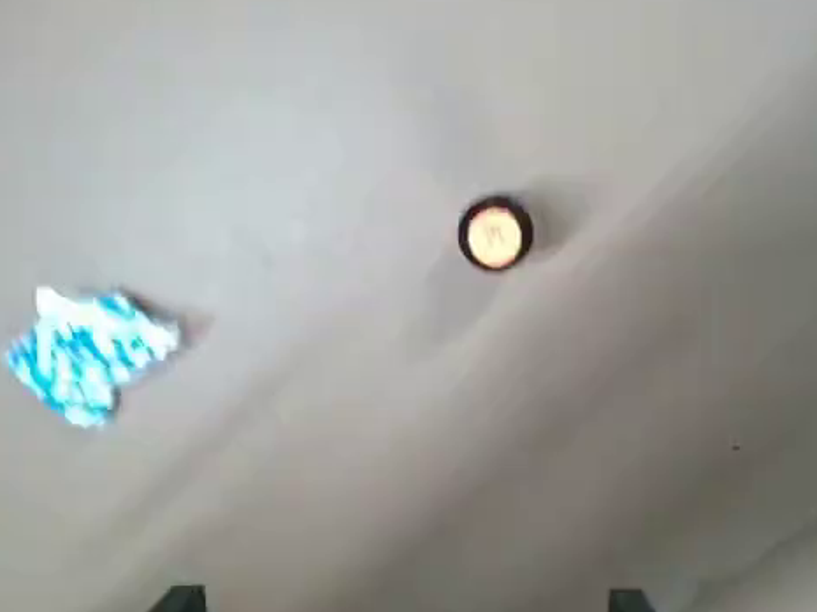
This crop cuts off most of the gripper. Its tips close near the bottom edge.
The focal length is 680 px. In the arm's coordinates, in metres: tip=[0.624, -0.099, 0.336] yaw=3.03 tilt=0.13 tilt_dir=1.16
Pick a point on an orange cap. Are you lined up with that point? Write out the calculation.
Orange cap: at (496, 236)
Where the gripper would land: (462, 328)
Error right in the picture ≈ 0.022 m
Error up in the picture ≈ 0.069 m
Picture right, in the arm's axes = (cos(yaw), sin(yaw)) = (cos(3.03), sin(3.03)) = (-0.994, 0.111)
Picture up, in the arm's axes = (-sin(yaw), cos(yaw)) = (-0.111, -0.994)
Move = error right · picture right + error up · picture up = 0.022 · (-0.994, 0.111) + 0.069 · (-0.111, -0.994) = (-0.030, -0.066) m
Goal = tip + move = (0.624, -0.099) + (-0.030, -0.066) = (0.594, -0.165) m
Distance to move = √((-0.030)² + (-0.066)²) = 0.072 m
Lined up (within 0.02 m)? 0.072 ≥ 0.02, so no
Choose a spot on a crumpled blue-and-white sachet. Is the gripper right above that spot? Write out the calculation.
Crumpled blue-and-white sachet: at (85, 350)
Where the gripper would land: (462, 328)
Error right in the picture ≈ -0.275 m
Error up in the picture ≈ -0.017 m
Picture right, in the arm's axes = (cos(yaw), sin(yaw)) = (cos(3.03), sin(3.03)) = (-0.994, 0.111)
Picture up, in the arm's axes = (-sin(yaw), cos(yaw)) = (-0.111, -0.994)
Move = error right · picture right + error up · picture up = -0.275 · (-0.994, 0.111) + (-0.017) · (-0.111, -0.994) = (0.275, -0.014) m
Goal = tip + move = (0.624, -0.099) + (0.275, -0.014) = (0.899, -0.113) m
Distance to move = √(0.275² + (-0.014)²) = 0.275 m
Lined up (within 0.02 m)? 0.275 ≥ 0.02, so no
